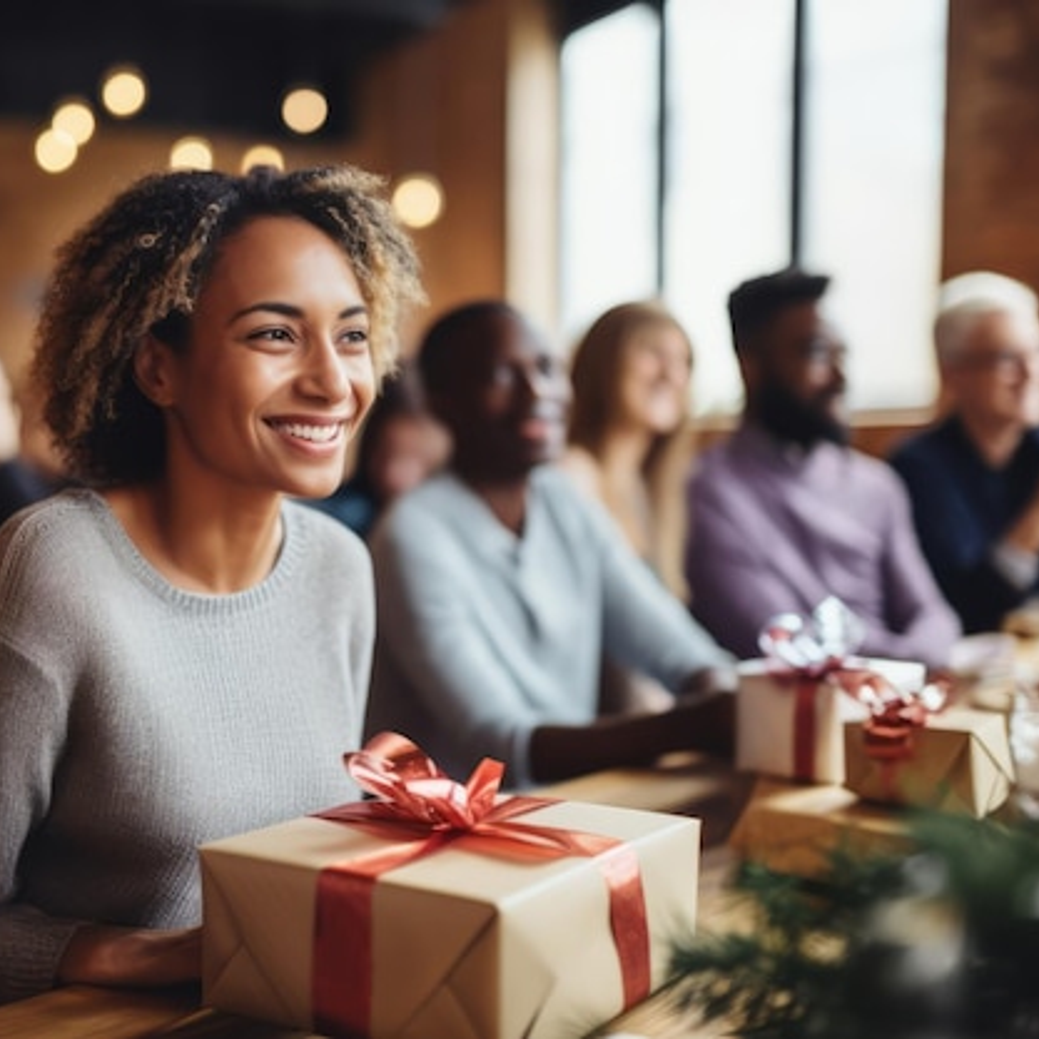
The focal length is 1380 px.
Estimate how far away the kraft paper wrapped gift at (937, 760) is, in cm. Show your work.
Edge pixels: (844, 762), (1012, 763)
Real size ~ 16.8 cm
Size in the image = sqrt((1012 - 844)**2 + (763 - 762)**2) = 168 px
Distance = focal length * real size / size in the image = 1380 * 16.8 / 168 = 138.0 cm
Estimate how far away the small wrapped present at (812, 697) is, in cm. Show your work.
Edge pixels: (856, 617), (737, 768)
Real size ~ 22.3 cm
Size in the image = sqrt((856 - 737)**2 + (768 - 617)**2) = 192 px
Distance = focal length * real size / size in the image = 1380 * 22.3 / 192 = 160.3 cm
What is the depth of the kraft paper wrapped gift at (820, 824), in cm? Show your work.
Edge pixels: (733, 830), (909, 829)
Real size ~ 17.7 cm
Size in the image = sqrt((909 - 733)**2 + (830 - 829)**2) = 176 px
Distance = focal length * real size / size in the image = 1380 * 17.7 / 176 = 138.8 cm
